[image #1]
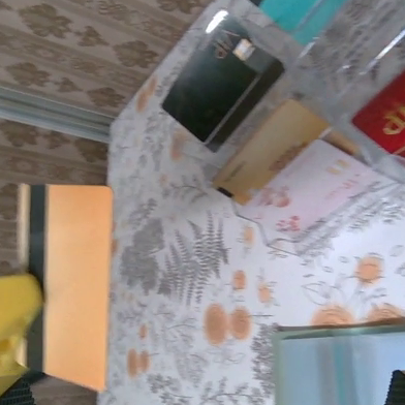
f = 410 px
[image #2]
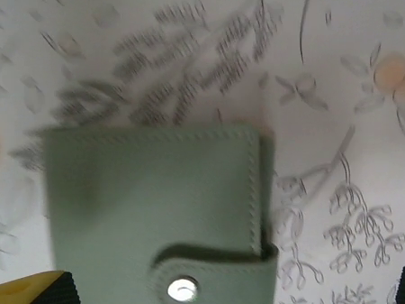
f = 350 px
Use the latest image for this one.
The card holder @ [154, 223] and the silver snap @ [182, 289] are 1.0 inches apart.
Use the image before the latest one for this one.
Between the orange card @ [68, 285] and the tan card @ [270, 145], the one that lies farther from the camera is the tan card.
